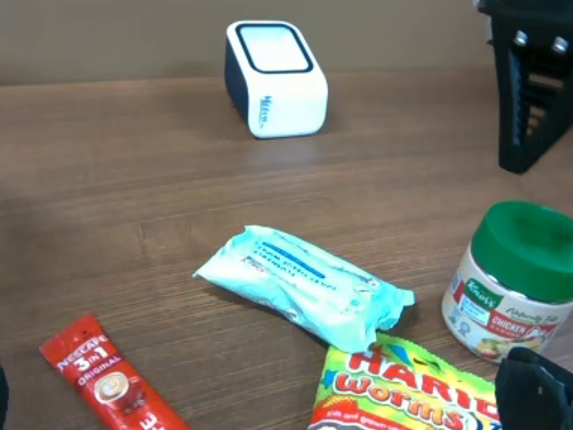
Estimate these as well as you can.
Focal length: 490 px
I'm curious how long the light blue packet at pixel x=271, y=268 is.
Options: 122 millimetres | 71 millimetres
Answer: 122 millimetres
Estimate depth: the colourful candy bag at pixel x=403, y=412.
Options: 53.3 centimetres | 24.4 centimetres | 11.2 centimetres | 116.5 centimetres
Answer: 24.4 centimetres
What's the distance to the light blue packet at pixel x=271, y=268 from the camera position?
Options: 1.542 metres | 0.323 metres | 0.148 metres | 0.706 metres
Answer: 0.323 metres
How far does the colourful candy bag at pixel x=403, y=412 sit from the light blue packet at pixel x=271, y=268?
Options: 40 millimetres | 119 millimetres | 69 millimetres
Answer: 119 millimetres
